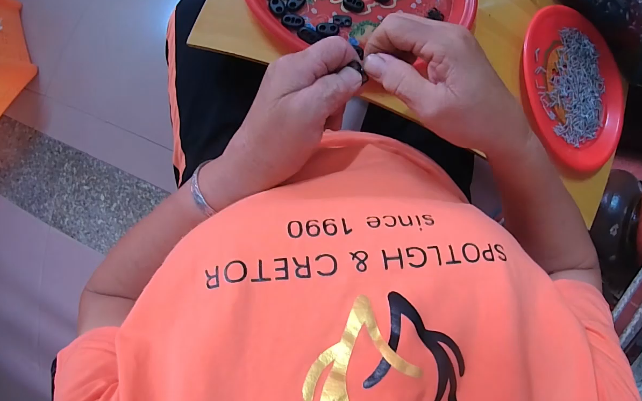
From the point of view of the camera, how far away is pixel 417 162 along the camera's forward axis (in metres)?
0.300

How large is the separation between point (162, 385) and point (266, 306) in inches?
2.48

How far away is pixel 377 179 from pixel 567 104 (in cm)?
34.2

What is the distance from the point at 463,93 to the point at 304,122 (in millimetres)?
97

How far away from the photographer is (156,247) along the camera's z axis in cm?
23.4

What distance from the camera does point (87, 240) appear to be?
832 millimetres

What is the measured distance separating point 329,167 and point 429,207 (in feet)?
0.262

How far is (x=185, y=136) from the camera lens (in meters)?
0.384

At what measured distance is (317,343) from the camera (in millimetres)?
140

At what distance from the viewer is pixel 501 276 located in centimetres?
16.5

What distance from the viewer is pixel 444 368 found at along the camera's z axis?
0.129 meters

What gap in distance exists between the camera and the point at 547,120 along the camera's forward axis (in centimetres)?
34.6

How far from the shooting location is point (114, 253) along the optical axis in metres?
0.254

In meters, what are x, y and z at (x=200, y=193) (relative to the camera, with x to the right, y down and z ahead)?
(-0.085, -0.007, 0.225)

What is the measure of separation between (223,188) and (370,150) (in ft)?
0.404

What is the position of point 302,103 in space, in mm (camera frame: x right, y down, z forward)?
(-11, -58, 191)

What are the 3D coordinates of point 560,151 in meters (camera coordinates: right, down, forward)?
(0.308, -0.081, 0.347)
